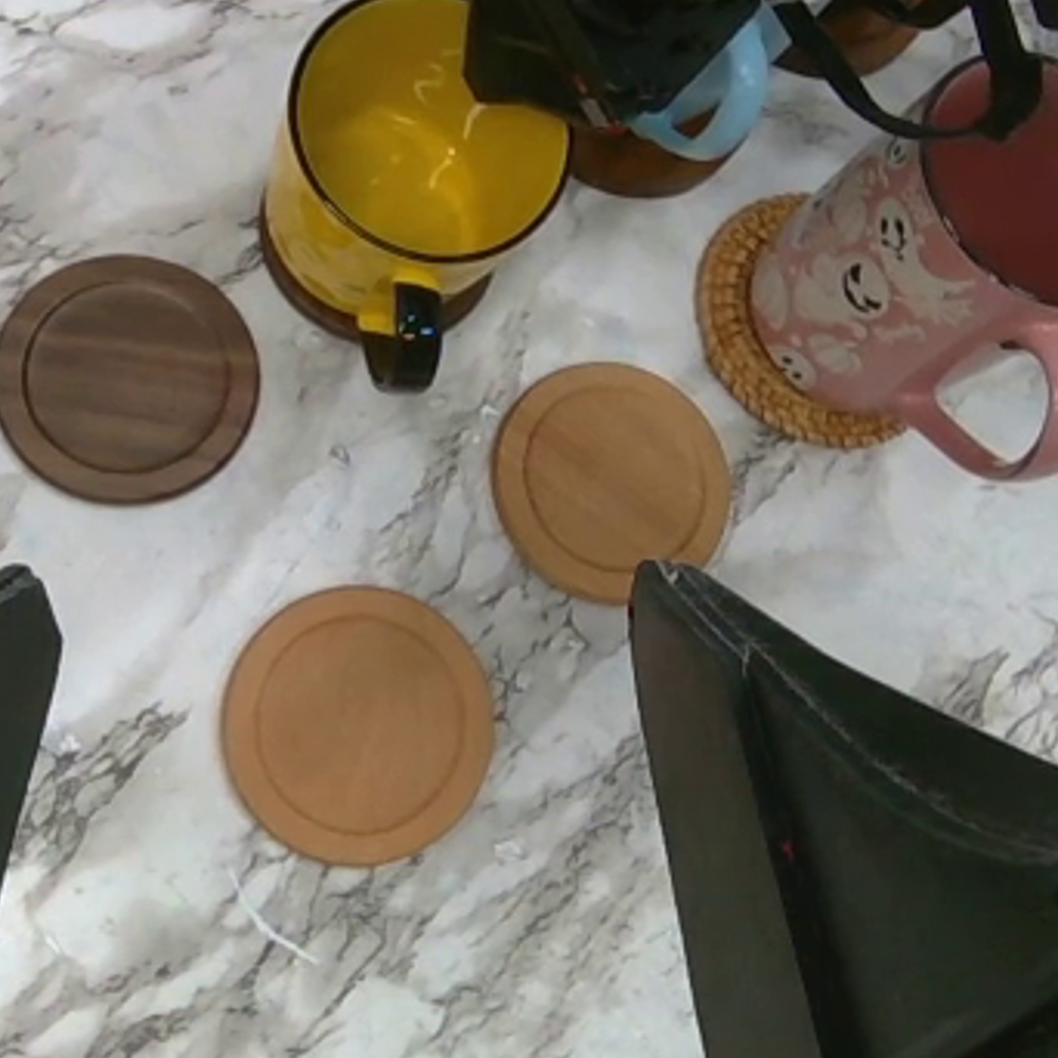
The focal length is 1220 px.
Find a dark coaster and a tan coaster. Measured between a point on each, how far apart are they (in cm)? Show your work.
Dark coaster: pixel (122, 378), depth ≈ 41.4 cm
Tan coaster: pixel (357, 703), depth ≈ 40.0 cm
Difference across the image ≈ 13.5 cm
Depth difference = 41.4 − 40.0 = 1.4 cm
Distance = √(difference across the image² + depth difference²) = √(13.5² + 1.4²) = 13.6 cm
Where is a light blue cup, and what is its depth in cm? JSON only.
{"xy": [728, 91], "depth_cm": 37.8}
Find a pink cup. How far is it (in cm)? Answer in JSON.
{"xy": [938, 255], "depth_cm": 36.1}
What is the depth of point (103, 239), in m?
0.433
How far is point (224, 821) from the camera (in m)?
0.387
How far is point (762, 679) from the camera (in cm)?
10.2
